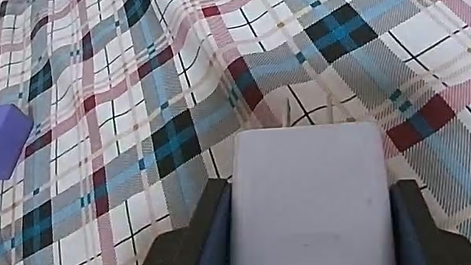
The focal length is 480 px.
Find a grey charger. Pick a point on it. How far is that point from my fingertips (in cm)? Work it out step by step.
Where the fingertips would meet: pixel (312, 201), depth ≈ 12.9 cm
Grey charger: pixel (311, 234), depth ≈ 10.4 cm
Forward = object depth − fingertip depth = 10.4 − 12.9 = -2.5 cm
Right of the fingertips ≈ 0.0 cm
Down from the fingertips ≈ 0.1 cm
Distance = √(forward² + right² + down²) = √((-2.5)² + 0.0² + 0.1²) = 2.5 cm
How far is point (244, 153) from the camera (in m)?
0.117
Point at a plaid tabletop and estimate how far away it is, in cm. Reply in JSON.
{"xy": [381, 93], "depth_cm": 15.5}
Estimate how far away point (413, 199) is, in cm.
10.3
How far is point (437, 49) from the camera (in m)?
0.158
